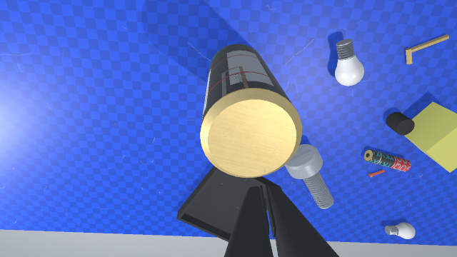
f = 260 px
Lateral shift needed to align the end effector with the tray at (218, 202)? 2.4 cm left
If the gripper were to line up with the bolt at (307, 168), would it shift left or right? Right
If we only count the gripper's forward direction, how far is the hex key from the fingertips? Approximately 17.8 cm
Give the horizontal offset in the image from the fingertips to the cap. 16.0 cm right
